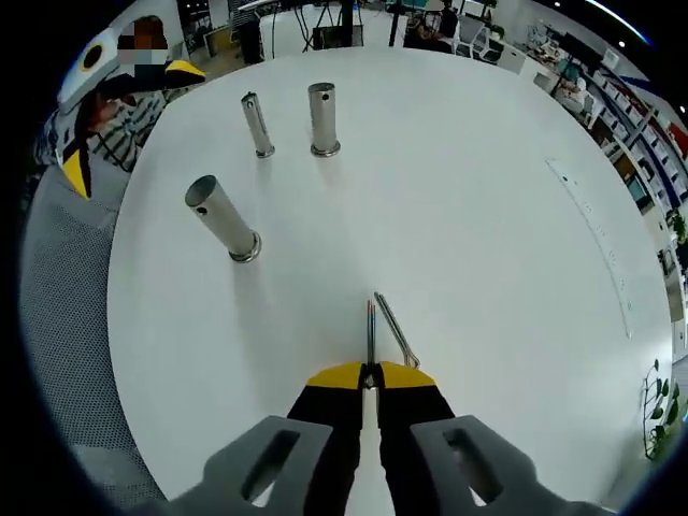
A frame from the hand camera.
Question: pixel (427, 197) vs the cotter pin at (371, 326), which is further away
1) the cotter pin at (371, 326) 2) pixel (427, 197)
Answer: 2

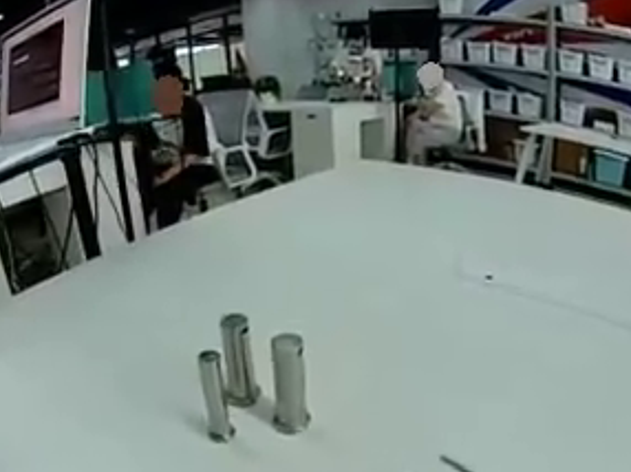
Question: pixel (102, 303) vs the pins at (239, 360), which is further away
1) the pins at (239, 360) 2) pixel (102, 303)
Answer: 2

